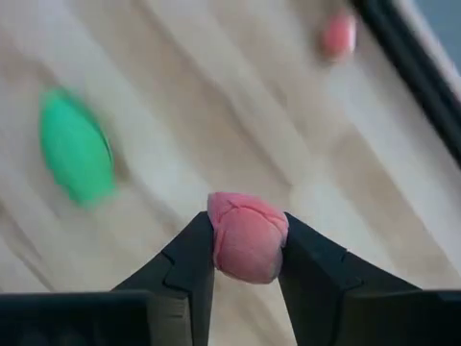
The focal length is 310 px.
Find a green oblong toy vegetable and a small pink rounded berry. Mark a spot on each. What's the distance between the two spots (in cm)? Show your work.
Green oblong toy vegetable: at (75, 145), depth ≈ 23.5 cm
Small pink rounded berry: at (246, 235), depth ≈ 9.2 cm
Gap across the image ≈ 12.3 cm
Depth gap = 23.5 - 9.2 = 14.3 cm
Distance = √(gap across the image² + depth gap²) = √(12.3² + 14.3²) = 18.9 cm
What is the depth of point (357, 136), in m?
0.278
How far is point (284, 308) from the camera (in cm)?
31.5
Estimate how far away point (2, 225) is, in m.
0.280
